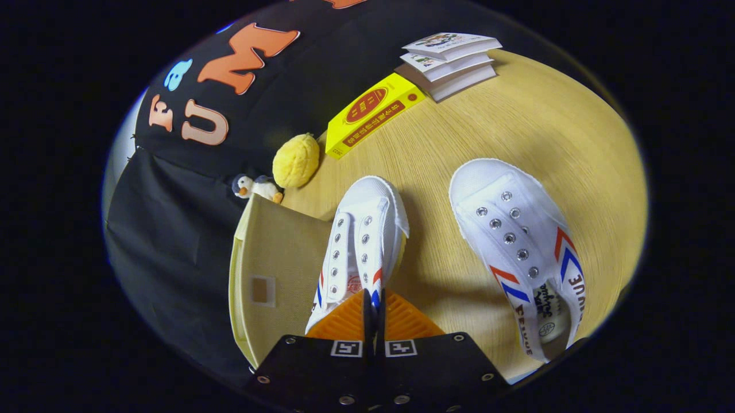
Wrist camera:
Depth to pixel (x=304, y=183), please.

~52.3 centimetres

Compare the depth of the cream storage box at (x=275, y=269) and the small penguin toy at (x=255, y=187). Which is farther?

the small penguin toy

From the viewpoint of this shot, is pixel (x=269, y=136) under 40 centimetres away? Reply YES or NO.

NO

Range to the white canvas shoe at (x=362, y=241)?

~16.2 centimetres

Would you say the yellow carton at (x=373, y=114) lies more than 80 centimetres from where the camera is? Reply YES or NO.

NO

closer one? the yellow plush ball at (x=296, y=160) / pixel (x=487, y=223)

pixel (x=487, y=223)

